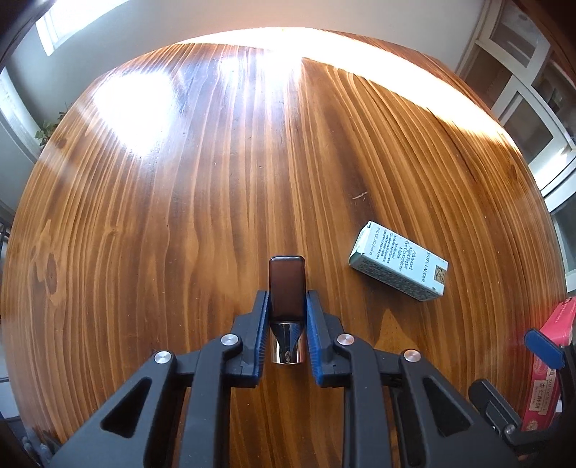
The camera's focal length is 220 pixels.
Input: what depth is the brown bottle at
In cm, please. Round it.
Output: 11 centimetres
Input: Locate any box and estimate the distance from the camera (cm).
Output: 399,265, 11 centimetres
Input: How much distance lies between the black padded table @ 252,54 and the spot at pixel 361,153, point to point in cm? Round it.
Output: not found
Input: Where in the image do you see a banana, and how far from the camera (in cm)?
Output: not in frame
